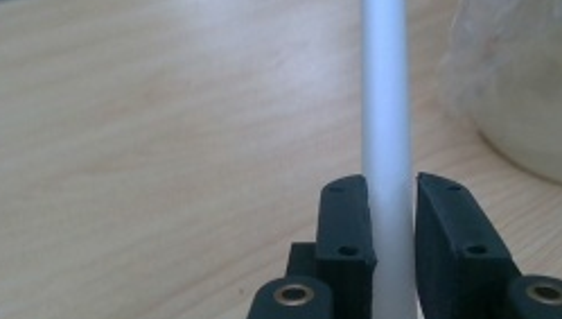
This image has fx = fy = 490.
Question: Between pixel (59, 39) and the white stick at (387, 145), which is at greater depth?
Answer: pixel (59, 39)

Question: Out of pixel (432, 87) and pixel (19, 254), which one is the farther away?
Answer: pixel (432, 87)

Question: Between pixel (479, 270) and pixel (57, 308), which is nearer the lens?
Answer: pixel (479, 270)

